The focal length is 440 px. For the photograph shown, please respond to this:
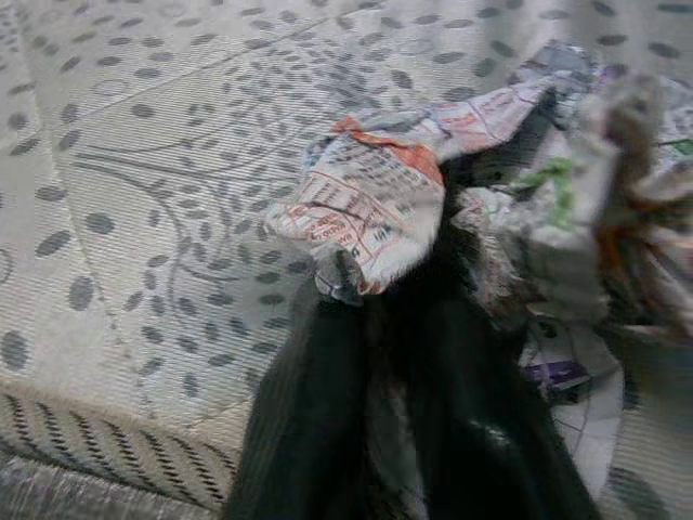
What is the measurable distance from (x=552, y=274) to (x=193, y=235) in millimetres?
86

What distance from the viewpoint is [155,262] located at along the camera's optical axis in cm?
11.0

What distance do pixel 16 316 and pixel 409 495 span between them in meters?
0.098

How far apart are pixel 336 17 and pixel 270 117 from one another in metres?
0.059

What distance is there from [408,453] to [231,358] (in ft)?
0.136

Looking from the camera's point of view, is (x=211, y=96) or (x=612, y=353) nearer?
(x=612, y=353)

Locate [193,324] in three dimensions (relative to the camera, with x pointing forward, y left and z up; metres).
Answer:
(0.100, 0.035, -0.015)

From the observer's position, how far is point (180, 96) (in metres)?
0.149

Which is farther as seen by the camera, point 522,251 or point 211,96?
point 211,96

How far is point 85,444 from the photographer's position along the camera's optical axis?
0.087 m

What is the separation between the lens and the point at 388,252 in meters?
0.075

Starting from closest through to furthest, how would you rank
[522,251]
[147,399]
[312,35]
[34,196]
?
[522,251], [147,399], [34,196], [312,35]

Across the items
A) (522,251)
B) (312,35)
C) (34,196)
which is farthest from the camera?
(312,35)

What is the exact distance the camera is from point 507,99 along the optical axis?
9.4 cm

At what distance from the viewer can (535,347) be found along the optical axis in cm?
8.6

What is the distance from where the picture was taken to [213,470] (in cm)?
8.1

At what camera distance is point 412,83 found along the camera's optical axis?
0.145 metres

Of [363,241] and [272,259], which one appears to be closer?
[363,241]

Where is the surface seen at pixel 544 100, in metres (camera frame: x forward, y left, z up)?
(0.093, -0.042, 0.034)

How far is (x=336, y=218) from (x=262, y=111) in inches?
3.14

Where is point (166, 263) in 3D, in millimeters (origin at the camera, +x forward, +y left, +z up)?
(110, 45, -1)

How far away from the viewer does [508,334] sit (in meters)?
0.084
